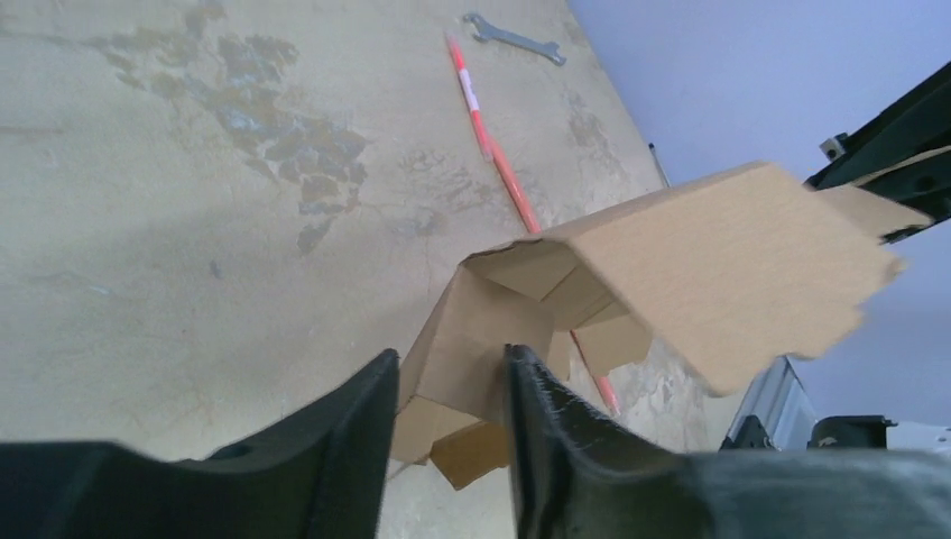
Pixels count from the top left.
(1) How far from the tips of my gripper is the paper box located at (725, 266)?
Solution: Approximately 7.8 cm.
